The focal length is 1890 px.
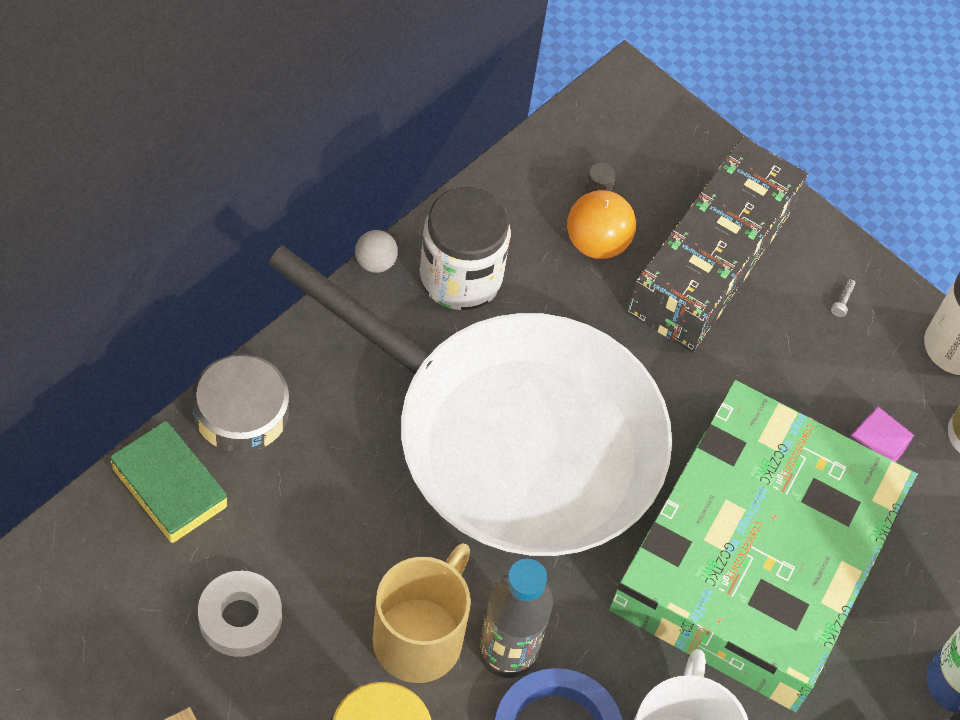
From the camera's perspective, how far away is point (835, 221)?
1.852 metres

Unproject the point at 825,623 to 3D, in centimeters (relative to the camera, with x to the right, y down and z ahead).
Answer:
(28.8, 22.0, 157.4)

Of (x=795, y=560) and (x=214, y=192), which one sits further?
(x=214, y=192)

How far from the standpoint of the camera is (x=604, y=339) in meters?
1.715

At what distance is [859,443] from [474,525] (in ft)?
1.160

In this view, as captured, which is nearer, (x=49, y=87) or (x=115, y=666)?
(x=49, y=87)

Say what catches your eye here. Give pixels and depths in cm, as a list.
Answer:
- bolt (842, 302): 179.3 cm
- bottle (516, 620): 149.0 cm

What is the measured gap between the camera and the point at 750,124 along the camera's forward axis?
280.1 cm

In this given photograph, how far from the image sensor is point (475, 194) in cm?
171.1

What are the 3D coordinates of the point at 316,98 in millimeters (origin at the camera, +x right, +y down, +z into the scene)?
(-153, -245, 1768)

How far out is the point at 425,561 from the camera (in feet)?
5.068

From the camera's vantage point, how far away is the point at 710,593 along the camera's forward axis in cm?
157.8

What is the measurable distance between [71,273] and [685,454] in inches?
22.43

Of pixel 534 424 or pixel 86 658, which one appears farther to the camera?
pixel 534 424

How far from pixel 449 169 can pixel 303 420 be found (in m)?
0.524

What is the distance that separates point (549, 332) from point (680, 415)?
0.143 meters

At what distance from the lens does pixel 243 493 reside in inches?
65.22

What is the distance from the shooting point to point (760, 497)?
5.336 feet
